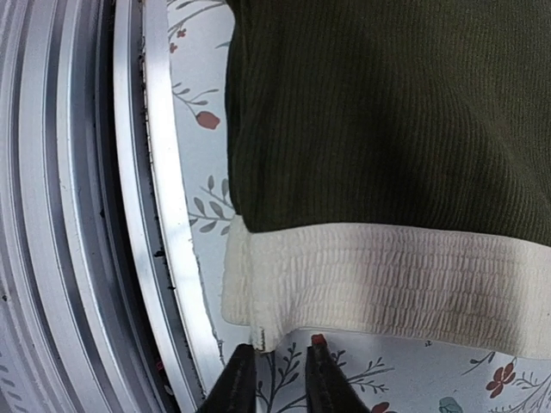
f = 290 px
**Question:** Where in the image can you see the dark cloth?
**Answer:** (387, 112)

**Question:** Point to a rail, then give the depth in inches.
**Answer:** (163, 215), 4.5 in

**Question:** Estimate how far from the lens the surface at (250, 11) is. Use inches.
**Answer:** 3.3 in

